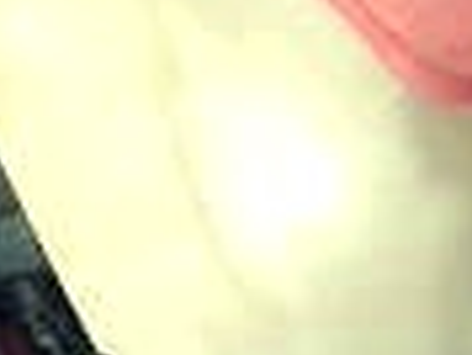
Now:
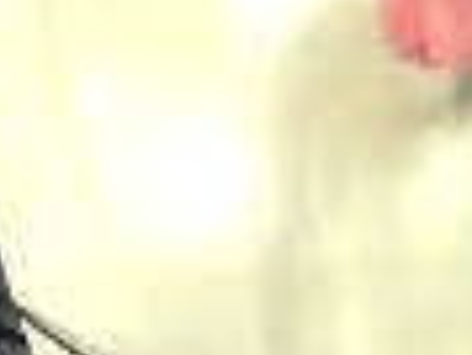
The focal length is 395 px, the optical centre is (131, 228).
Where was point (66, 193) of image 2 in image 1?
[120, 248]
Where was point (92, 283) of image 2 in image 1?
[165, 332]
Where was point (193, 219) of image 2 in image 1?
[247, 260]
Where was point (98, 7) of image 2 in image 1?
[102, 60]
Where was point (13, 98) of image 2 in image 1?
[53, 163]
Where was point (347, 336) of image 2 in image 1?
out of view
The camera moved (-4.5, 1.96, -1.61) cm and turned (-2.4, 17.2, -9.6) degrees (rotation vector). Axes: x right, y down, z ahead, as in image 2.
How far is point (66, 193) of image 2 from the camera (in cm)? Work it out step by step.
In image 1: (120, 248)
Lens distortion: small
Corrected for the turn = (120, 248) rotated by (2.4, -17.2, 9.6) degrees = (-5, 219)
Shift in x = -5 − 66 = -71 px
Pixels from centre = -5 − 131 = -136 px
Depth = (focal length × move right − pixels from centre × move ahead) ÷ shift = (395 × (-4.5) − (-136) × (-1.61)) ÷ (-71) = (-1777.5 − 218.96) ÷ (-71) = -1996.46 ÷ (-71) = 28.1 cm
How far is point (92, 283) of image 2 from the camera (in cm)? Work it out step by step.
In image 1: (165, 332)
Lens distortion: small
Corrected for the turn = (165, 332) rotated by (2.4, -17.2, 9.6) degrees = (29, 311)
Shift in x = 29 − 92 = -63 px
Pixels from centre = 29 − 131 = -102 px
Depth = (focal length × move right − pixels from centre × move ahead) ÷ shift = (395 × (-4.5) − (-102) × (-1.61)) ÷ (-63) = (-1777.5 − 164.22) ÷ (-63) = -1941.72 ÷ (-63) = 30.8 cm
